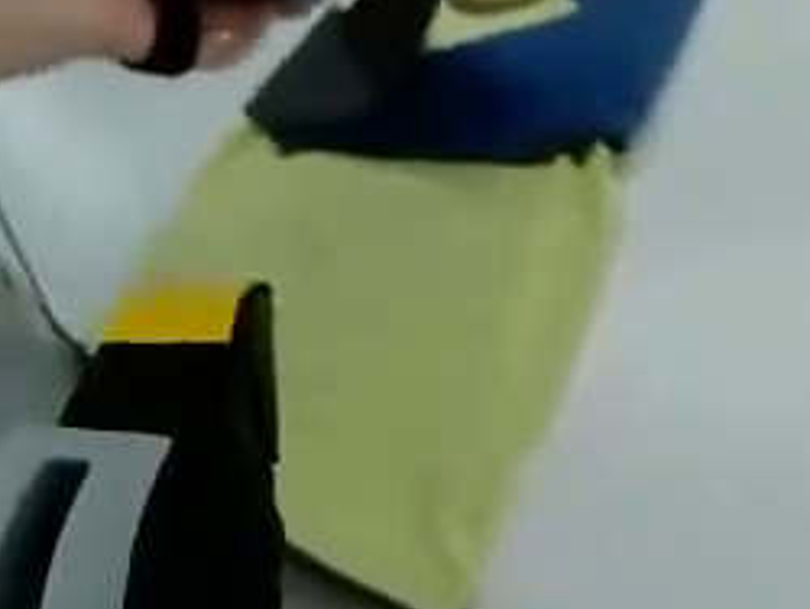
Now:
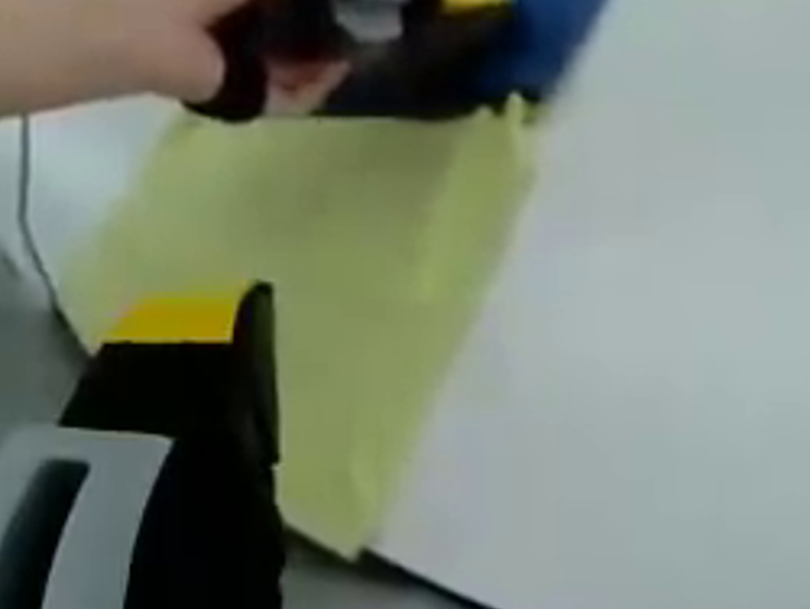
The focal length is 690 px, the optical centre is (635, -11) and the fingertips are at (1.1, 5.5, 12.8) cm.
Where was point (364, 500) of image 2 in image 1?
[460, 566]
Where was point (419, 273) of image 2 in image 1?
[507, 326]
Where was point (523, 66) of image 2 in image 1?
[602, 112]
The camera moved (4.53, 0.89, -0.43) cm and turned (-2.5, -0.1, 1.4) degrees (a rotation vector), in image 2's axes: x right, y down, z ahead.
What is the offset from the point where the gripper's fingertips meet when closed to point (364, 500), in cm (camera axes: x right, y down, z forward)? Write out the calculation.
Match in image 1: (460, 566)
Lens distortion: too large to triangulate
Depth by eye ≈ 19.6 cm
Right of the camera ≈ -10.5 cm
Down from the camera ≈ 19.8 cm
Offset = (right, down, depth) − fingertips = (-10.5, 19.8, 19.6) − (1.1, 5.5, 12.8) = (-11.6, 14.3, 6.8) cm
Between the fingers? no
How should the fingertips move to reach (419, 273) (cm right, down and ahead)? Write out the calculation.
Match in image 1: (507, 326)
Lens distortion: too large to triangulate
Depth by eye ≈ 28.6 cm
Right of the camera ≈ -9.9 cm
Down from the camera ≈ 13.1 cm
Offset = (right, down, depth) − fingertips = (-9.9, 13.1, 28.6) − (1.1, 5.5, 12.8) = (-11.0, 7.6, 15.8) cm
Between the fingers? no
